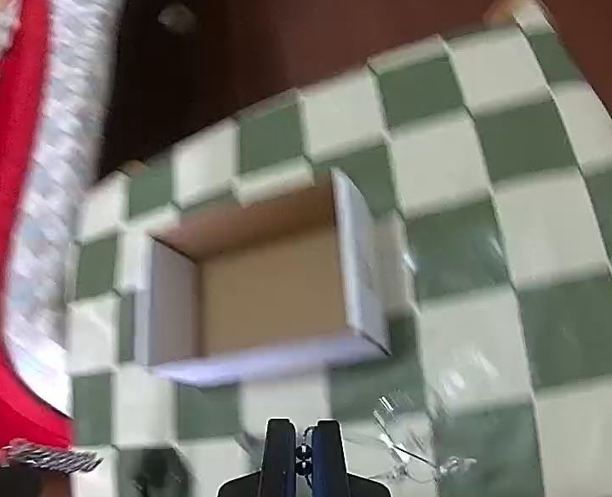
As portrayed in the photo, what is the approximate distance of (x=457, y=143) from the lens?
42.3 centimetres

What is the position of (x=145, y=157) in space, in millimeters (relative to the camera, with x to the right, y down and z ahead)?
(-407, -238, 1282)

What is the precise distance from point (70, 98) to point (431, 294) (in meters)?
0.644

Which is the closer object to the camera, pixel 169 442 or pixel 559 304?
pixel 559 304

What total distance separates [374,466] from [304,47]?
105.7 cm

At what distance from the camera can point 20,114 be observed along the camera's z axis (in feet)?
2.327

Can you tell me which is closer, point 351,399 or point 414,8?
point 351,399

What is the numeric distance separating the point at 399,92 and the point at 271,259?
0.194 m

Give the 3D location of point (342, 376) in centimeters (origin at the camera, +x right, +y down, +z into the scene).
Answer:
(2.8, 9.7, 39.2)

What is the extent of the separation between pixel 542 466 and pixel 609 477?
0.049 meters

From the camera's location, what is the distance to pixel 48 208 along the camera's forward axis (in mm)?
641

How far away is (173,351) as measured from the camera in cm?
42.6

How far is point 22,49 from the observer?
79.7 centimetres

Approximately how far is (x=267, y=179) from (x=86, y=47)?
0.550m

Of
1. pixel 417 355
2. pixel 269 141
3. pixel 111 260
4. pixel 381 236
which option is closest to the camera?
pixel 417 355

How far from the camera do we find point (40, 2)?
868 mm

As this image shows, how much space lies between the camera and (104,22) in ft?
2.836

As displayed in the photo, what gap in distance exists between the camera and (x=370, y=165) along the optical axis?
452 mm

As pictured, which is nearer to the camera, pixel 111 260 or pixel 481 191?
pixel 481 191

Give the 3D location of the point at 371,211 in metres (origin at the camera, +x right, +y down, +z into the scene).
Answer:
(0.054, -0.031, 0.435)

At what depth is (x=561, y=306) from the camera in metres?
0.340

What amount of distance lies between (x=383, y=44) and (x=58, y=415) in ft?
3.169

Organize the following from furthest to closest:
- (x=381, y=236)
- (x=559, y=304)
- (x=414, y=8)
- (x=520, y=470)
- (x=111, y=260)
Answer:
(x=414, y=8) → (x=111, y=260) → (x=381, y=236) → (x=559, y=304) → (x=520, y=470)
